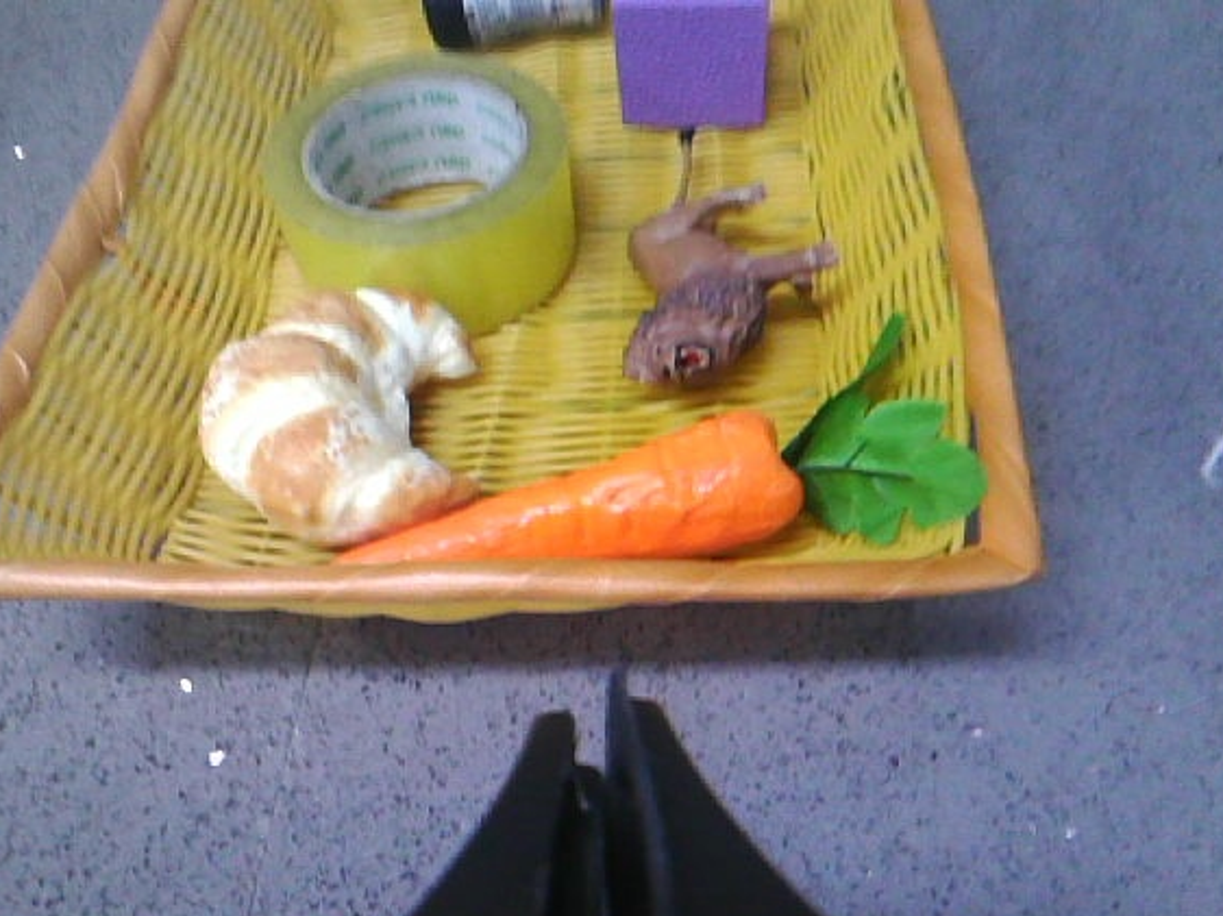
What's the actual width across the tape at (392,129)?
10.1 centimetres
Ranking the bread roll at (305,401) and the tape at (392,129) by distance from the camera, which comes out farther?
the tape
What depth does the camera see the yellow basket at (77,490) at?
31.9 centimetres
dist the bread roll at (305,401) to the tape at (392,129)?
15.7 centimetres
